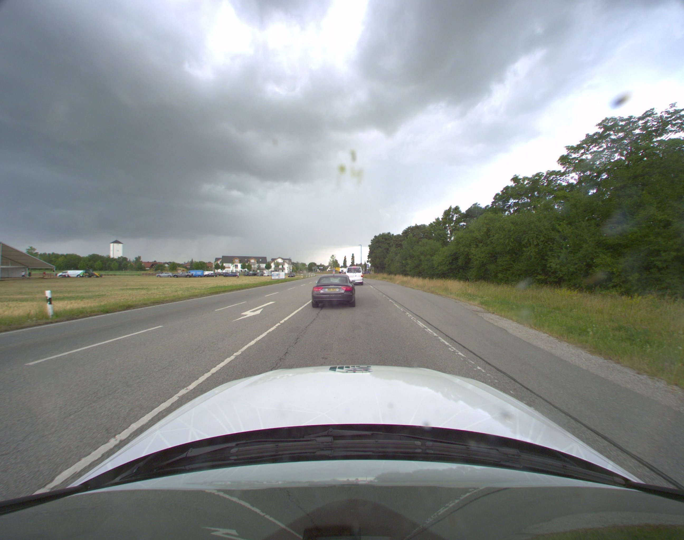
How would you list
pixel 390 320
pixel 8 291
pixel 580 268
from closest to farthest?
1. pixel 390 320
2. pixel 580 268
3. pixel 8 291

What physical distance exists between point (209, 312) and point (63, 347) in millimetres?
4678

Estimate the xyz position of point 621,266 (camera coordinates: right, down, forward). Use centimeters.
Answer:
(1211, -6, 1129)

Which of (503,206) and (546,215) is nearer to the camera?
(546,215)

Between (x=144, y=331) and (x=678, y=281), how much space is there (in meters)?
17.9

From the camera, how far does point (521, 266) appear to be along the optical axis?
18.1 metres

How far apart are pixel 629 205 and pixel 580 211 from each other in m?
3.95

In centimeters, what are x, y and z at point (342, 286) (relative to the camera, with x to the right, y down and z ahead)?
(-18, 68, 992)

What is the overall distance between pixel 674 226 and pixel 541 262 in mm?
7546

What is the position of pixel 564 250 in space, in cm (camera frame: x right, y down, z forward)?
(1208, -101, 1419)

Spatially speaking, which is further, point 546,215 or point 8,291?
point 8,291

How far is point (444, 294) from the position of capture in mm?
17356

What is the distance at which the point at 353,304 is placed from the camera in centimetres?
1049

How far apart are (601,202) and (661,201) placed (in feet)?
17.0

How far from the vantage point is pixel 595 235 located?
46.2 feet

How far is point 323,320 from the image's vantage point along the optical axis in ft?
26.0

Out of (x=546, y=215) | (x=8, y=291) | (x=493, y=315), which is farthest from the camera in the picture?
(x=8, y=291)

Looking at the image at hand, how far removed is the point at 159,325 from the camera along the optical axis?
7.68 meters

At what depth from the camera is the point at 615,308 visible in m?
8.73

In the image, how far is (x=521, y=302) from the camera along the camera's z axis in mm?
12424

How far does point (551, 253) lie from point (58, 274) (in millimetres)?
105376

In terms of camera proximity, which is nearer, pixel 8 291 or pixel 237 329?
pixel 237 329

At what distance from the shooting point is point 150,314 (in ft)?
32.4
